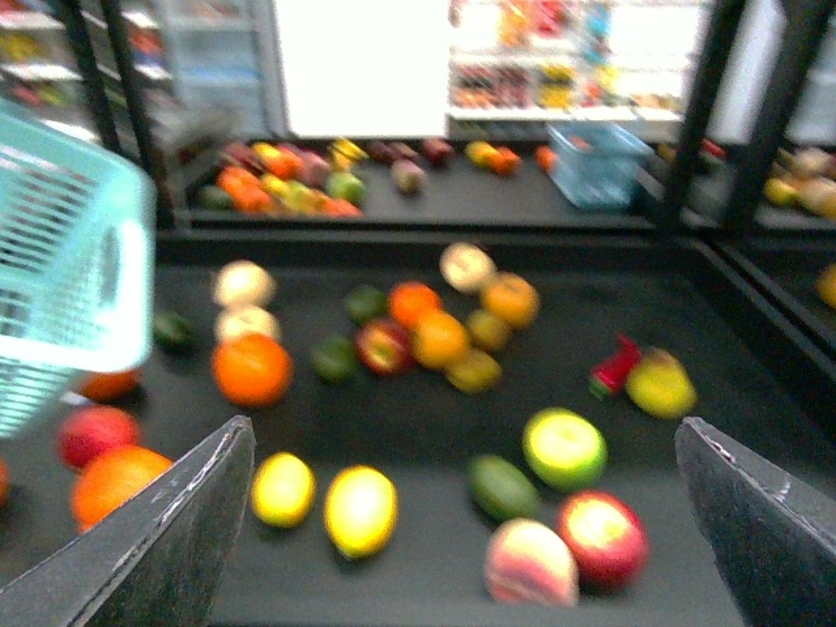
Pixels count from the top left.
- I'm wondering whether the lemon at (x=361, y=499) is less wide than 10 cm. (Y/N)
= Y
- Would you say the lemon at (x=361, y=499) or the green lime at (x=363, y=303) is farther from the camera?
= green lime
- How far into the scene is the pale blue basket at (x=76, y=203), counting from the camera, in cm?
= 59.5
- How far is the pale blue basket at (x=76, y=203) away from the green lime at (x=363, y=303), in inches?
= 16.8
